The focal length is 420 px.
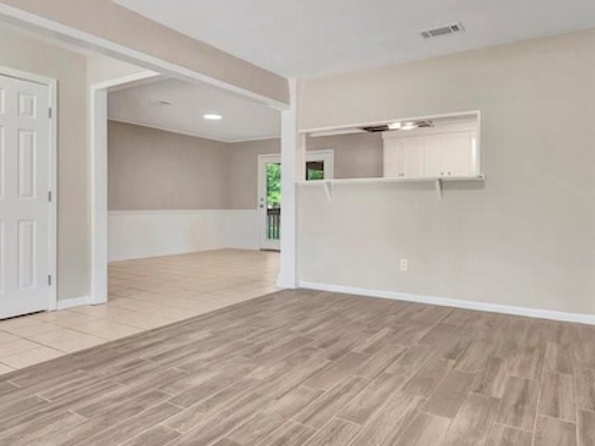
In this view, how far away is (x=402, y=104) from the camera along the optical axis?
436 cm

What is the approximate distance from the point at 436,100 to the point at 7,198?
4154mm

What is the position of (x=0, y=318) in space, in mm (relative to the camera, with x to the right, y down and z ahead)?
(-2620, 836, 3793)

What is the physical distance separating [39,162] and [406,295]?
387 cm

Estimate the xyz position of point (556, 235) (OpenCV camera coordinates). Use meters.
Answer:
(2.28, 0.11, 3.62)

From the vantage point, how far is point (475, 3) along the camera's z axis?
2973 mm

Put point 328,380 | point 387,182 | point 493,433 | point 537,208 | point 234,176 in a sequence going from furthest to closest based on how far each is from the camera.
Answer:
point 234,176 → point 387,182 → point 537,208 → point 328,380 → point 493,433

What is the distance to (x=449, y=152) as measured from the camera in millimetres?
4234

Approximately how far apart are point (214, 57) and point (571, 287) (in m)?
3.80

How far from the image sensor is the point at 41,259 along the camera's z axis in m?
4.08

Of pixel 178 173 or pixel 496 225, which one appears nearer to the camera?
pixel 496 225

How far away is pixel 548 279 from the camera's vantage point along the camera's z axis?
3668 mm

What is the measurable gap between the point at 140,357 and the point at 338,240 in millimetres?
2622

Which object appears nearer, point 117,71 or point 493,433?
point 493,433

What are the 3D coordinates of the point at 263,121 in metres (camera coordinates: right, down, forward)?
(-0.60, -1.84, 7.49)

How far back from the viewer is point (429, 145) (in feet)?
14.4

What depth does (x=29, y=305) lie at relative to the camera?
13.1 ft

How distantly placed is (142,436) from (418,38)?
11.8ft

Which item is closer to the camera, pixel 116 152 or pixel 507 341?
pixel 507 341

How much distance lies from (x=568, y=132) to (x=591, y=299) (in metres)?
1.44

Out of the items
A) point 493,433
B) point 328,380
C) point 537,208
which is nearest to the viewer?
point 493,433

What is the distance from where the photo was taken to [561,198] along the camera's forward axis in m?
3.58

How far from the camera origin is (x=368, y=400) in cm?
221
